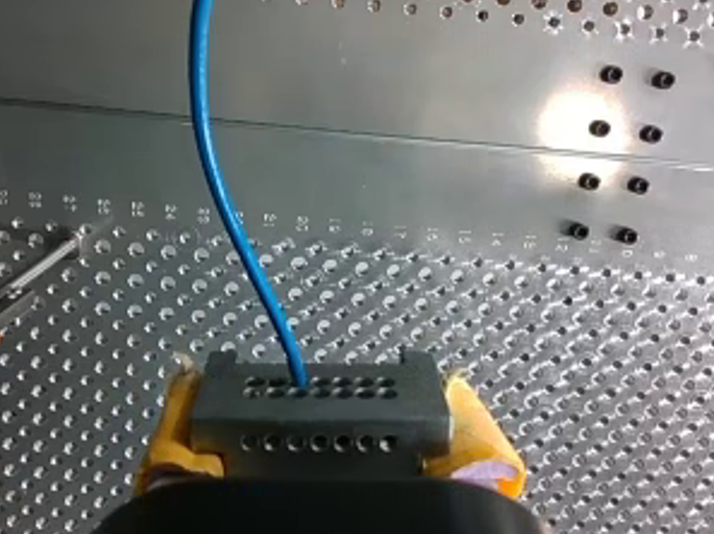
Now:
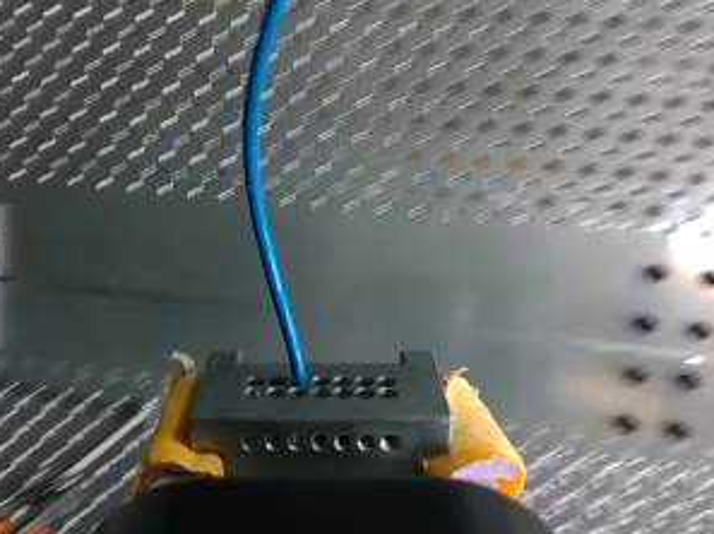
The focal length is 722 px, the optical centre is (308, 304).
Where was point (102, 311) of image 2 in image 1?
[14, 127]
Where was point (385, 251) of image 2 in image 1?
[338, 51]
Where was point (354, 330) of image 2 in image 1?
[304, 143]
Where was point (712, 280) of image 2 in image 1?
[665, 81]
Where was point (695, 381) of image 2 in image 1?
[645, 185]
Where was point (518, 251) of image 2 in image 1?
[477, 49]
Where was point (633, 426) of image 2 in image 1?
[583, 234]
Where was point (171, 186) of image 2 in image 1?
out of view
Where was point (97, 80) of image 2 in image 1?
out of view
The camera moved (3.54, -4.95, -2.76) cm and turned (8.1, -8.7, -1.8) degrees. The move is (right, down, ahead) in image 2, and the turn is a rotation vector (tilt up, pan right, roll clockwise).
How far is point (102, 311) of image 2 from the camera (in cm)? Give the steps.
In image 1: (14, 127)
Lens distortion: small
Without the rotation = (14, 127) rotated by (-8.1, 8.7, 1.8) degrees = (144, 231)
Shift in y = 231 - 311 = -80 px
Pixels from centre = 231 - 304 = -73 px
Depth = (focal length · move down - pixels from centre · move ahead) / shift = (722 · (-4.95) - (-73) · (-2.76)) / (-80) = (-3573.9 - 201.48) / (-80) = -3775.38 / (-80) = 47.2 cm
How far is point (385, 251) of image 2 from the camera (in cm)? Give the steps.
In image 1: (338, 51)
Lens distortion: small
Without the rotation = (338, 51) rotated by (-8.1, 8.7, 1.8) degrees = (452, 160)
Shift in y = 160 - 251 = -91 px
Pixels from centre = 160 - 304 = -144 px
Depth = (focal length · move down - pixels from centre · move ahead) / shift = (722 · (-4.95) - (-144) · (-2.76)) / (-91) = (-3573.9 - 397.44) / (-91) = -3971.34 / (-91) = 43.6 cm
